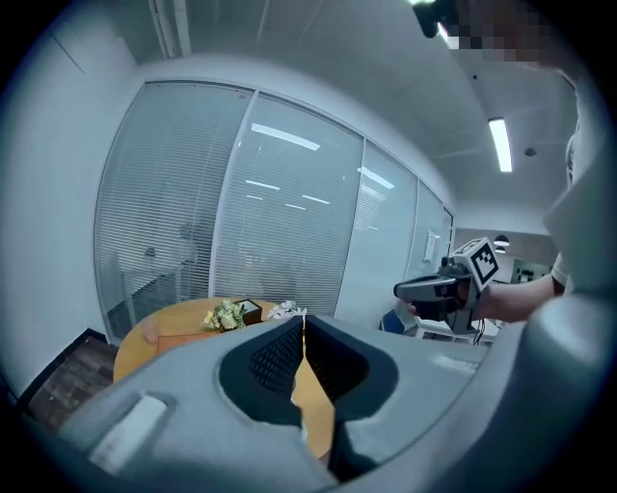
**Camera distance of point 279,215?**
Maybe 41.3 in.

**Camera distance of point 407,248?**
Maybe 69.3 in.

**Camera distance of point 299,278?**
Maybe 46.3 in.

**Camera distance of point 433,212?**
Maybe 80.8 in.

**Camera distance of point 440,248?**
Maybe 92.0 in.

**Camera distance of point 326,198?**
Maybe 46.8 in.

